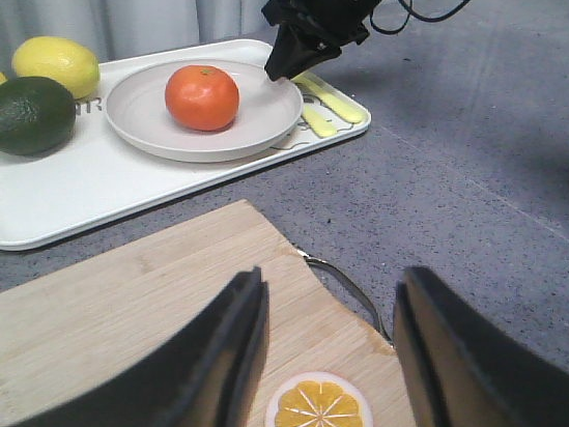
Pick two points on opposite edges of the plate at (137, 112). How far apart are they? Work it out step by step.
Actual size ≈ 19.2 cm
Opposite edges: (104, 110), (301, 110)
Size in pixels = 301 − 104 = 197 px
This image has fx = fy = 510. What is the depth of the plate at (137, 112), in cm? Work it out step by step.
Distance from the camera = focal length × actual size / size in pixels = 510 × 19.2 / 197 = 49.7 cm
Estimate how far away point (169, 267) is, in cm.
35.7
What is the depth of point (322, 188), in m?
0.471
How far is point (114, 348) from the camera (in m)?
0.304
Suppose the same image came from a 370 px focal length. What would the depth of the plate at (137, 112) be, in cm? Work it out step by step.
Distance from the camera = focal length × actual size / size in pixels = 370 × 19.2 / 197 = 36.1 cm
